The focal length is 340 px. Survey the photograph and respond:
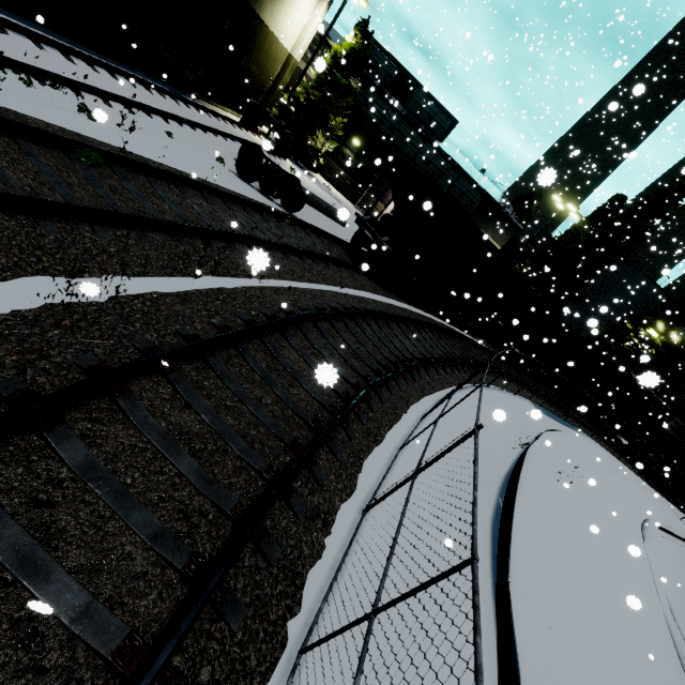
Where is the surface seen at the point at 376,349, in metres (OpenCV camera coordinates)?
(0.93, 0.19, 9.43)

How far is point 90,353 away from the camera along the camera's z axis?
3.76m

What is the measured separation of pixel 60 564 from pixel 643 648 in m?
10.8

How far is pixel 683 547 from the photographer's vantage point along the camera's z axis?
62.9ft

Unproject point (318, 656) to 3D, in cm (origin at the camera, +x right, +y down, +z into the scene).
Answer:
(-23, 297, 324)

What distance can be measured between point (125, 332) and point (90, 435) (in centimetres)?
152

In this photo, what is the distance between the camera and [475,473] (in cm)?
321

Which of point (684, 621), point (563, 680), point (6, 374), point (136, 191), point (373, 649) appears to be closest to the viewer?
point (6, 374)

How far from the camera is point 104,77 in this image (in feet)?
34.7

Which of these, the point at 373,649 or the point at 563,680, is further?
the point at 563,680

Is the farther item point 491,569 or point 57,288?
point 491,569

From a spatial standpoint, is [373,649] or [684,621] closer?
[373,649]

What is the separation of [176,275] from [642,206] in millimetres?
41029

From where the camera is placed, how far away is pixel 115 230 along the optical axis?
18.2 feet

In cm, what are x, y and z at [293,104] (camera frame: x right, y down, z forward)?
(-327, -1598, 2298)

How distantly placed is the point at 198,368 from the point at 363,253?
13.4 meters

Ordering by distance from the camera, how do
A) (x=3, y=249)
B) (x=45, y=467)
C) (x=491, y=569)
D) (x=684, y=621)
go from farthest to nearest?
(x=684, y=621), (x=491, y=569), (x=3, y=249), (x=45, y=467)

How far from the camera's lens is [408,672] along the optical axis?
3.70m

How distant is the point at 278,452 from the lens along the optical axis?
4.53 m

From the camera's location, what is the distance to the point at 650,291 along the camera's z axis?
1406 inches

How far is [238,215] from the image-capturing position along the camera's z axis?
9664 mm

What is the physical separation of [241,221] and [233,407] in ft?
21.9

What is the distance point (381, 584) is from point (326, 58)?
1131 inches
